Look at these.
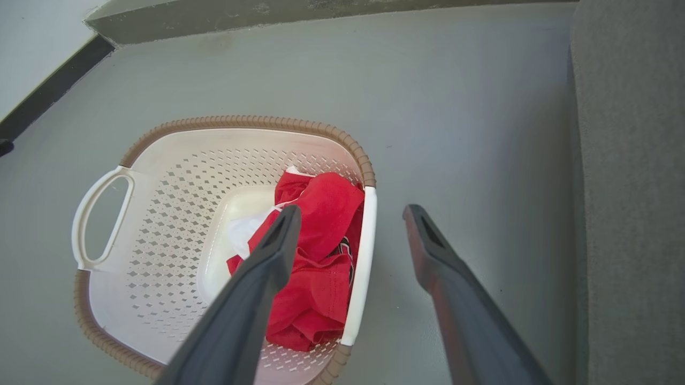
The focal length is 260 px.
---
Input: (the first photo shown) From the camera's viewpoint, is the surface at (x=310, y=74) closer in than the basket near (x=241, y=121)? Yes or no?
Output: No
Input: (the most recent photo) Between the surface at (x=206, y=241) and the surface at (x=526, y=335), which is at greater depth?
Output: I think the surface at (x=206, y=241).
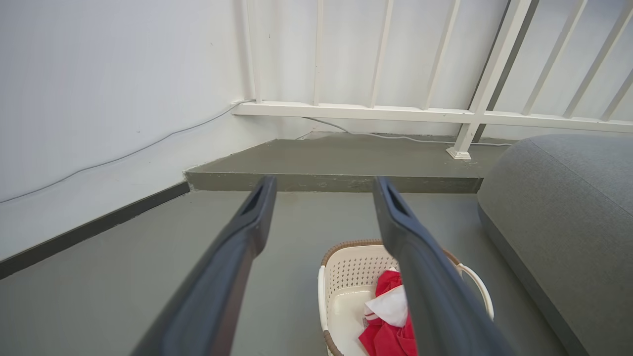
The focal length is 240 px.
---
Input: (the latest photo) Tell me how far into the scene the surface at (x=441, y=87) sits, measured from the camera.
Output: Its depth is about 41.5 in.
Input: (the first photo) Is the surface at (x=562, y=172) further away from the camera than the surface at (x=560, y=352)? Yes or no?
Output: Yes
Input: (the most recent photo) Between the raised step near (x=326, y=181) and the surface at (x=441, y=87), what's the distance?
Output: It's about 27.3 in.
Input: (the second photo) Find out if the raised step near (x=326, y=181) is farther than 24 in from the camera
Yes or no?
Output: Yes
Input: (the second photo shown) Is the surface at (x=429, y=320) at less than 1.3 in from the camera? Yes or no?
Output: No
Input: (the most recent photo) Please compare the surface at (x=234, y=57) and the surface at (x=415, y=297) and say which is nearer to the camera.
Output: Pretty sure it's the surface at (x=415, y=297).
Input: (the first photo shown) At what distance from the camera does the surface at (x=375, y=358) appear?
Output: The depth is 11.0 in.
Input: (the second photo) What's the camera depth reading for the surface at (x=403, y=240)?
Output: Approximately 3.3 in.
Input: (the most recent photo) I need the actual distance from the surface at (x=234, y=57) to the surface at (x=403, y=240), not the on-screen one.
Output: My estimate is 31.5 in.
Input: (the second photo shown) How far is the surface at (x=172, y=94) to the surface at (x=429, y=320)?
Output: Somewhere around 30.2 in.
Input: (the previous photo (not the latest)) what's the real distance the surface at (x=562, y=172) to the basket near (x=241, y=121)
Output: They're about 14.2 in apart.
